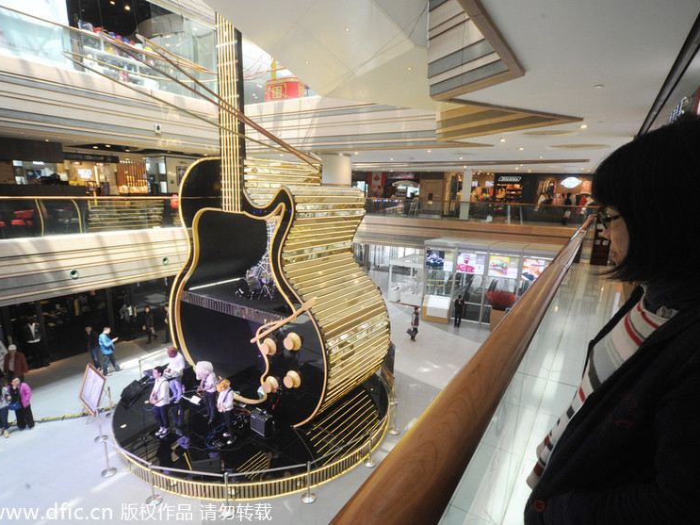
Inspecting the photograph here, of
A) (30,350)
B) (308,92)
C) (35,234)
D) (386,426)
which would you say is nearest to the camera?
(386,426)

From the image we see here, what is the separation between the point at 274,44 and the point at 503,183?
23.8 m

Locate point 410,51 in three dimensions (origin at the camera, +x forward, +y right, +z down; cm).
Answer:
(496, 84, -292)

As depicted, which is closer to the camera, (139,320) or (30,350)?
(30,350)

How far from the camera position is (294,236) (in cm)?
589

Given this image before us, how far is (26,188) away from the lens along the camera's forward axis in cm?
1199

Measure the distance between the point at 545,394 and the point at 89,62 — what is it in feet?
46.8

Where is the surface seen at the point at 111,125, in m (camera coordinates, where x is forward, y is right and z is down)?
(11.86, -7.72, -4.43)

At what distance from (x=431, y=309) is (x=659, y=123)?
8.73 m

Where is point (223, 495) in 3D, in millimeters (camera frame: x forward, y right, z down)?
(5529, -1915, 3542)

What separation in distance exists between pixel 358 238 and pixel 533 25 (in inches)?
614

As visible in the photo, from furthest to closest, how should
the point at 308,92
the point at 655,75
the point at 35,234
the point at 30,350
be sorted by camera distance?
the point at 308,92, the point at 30,350, the point at 35,234, the point at 655,75

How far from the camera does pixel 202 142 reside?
14.9 meters

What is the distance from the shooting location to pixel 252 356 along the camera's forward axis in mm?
8950

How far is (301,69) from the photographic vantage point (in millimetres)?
6593

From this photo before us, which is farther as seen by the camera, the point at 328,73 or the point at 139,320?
the point at 139,320

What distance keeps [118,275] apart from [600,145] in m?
14.2

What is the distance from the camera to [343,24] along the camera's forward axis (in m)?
4.73

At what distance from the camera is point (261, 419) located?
6.57 meters

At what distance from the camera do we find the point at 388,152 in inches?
572

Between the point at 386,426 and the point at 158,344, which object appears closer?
the point at 386,426

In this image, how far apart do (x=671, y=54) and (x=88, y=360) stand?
45.1ft

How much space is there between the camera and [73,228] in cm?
923
